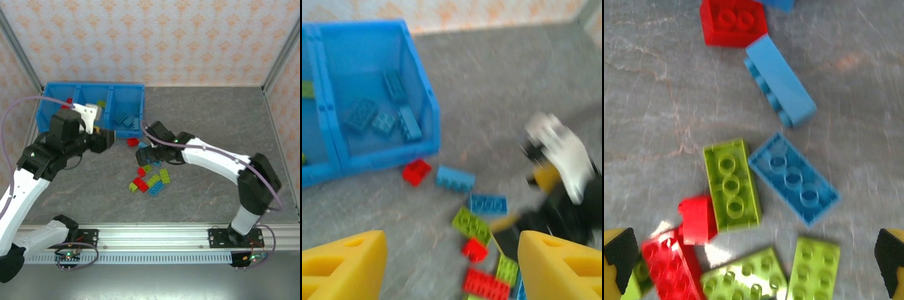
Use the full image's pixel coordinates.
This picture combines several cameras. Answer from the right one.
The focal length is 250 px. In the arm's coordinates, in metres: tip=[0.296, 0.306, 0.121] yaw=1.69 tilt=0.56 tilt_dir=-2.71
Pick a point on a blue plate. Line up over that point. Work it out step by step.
Blue plate: at (794, 178)
Going straight down, the gripper lands at: (779, 201)
Offset right in the picture ~ 0.012 m
Offset up in the picture ~ 0.020 m
Picture right, in the arm's axes = (cos(yaw), sin(yaw)) = (cos(1.69), sin(1.69)) = (-0.119, 0.993)
Picture up, in the arm's axes = (-sin(yaw), cos(yaw)) = (-0.993, -0.119)
Move = offset right * picture right + offset up * picture up = 0.012 * (-0.119, 0.993) + 0.020 * (-0.993, -0.119) = (-0.021, 0.010) m
Goal = tip + move = (0.296, 0.306) + (-0.021, 0.010) = (0.275, 0.316) m
Distance to move = sqrt((-0.021)**2 + 0.010**2) = 0.023 m
Lined up to begin with (within 0.02 m)? 0.023 >= 0.02, so no
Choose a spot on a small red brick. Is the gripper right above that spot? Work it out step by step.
Small red brick: at (697, 218)
Going straight down, the gripper lands at: (779, 201)
Offset right in the picture ~ -0.056 m
Offset up in the picture ~ -0.009 m
Picture right, in the arm's axes = (cos(yaw), sin(yaw)) = (cos(1.69), sin(1.69)) = (-0.119, 0.993)
Picture up, in the arm's axes = (-sin(yaw), cos(yaw)) = (-0.993, -0.119)
Move = offset right * picture right + offset up * picture up = -0.056 * (-0.119, 0.993) + (-0.009) * (-0.993, -0.119) = (0.016, -0.055) m
Goal = tip + move = (0.296, 0.306) + (0.016, -0.055) = (0.312, 0.251) m
Distance to move = sqrt(0.016**2 + (-0.055)**2) = 0.057 m
Lined up (within 0.02 m)? 0.057 >= 0.02, so no
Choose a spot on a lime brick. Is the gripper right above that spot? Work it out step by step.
Lime brick: at (732, 182)
Going straight down, the gripper lands at: (779, 201)
Offset right in the picture ~ -0.033 m
Offset up in the picture ~ 0.016 m
Picture right, in the arm's axes = (cos(yaw), sin(yaw)) = (cos(1.69), sin(1.69)) = (-0.119, 0.993)
Picture up, in the arm's axes = (-sin(yaw), cos(yaw)) = (-0.993, -0.119)
Move = offset right * picture right + offset up * picture up = -0.033 * (-0.119, 0.993) + 0.016 * (-0.993, -0.119) = (-0.012, -0.035) m
Goal = tip + move = (0.296, 0.306) + (-0.012, -0.035) = (0.284, 0.271) m
Distance to move = sqrt((-0.012)**2 + (-0.035)**2) = 0.037 m
Lined up (within 0.02 m)? 0.037 >= 0.02, so no
